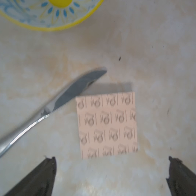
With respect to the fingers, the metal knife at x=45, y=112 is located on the left.
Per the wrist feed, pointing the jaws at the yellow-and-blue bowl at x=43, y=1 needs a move up.
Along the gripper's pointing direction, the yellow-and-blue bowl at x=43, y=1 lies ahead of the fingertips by 12 centimetres.
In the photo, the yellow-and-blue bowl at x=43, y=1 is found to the left of the gripper.
